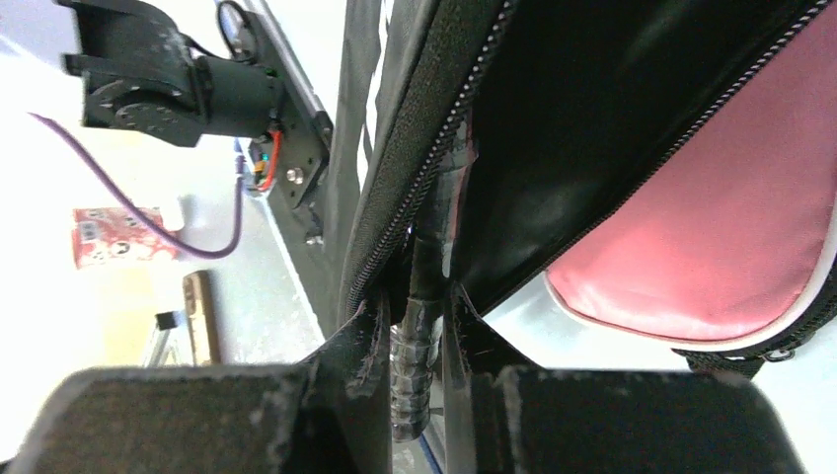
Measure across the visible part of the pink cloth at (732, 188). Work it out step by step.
Physical size ~ 5.0 cm
Edges: (689, 142), (811, 273)
Size in the image = sqrt((811 - 689)**2 + (273 - 142)**2) = 179 px
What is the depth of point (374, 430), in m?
0.062
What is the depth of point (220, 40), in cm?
46.6
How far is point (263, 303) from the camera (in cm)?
43.9
